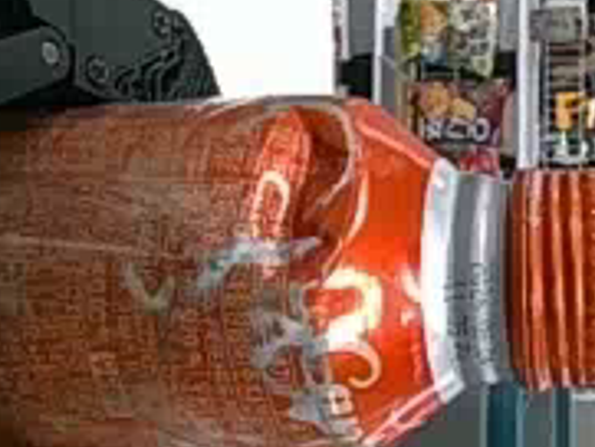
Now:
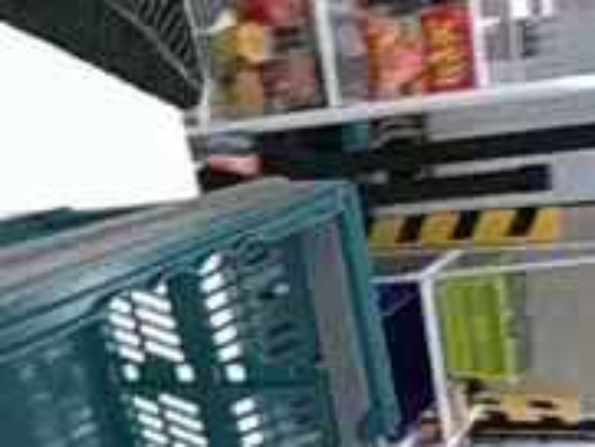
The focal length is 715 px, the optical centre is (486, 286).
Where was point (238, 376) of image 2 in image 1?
out of view
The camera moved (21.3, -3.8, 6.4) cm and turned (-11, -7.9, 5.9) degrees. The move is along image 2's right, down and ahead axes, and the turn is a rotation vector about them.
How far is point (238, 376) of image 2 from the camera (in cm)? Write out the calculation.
In image 1: out of view, so can't triangulate
Depth ≈ 52.2 cm
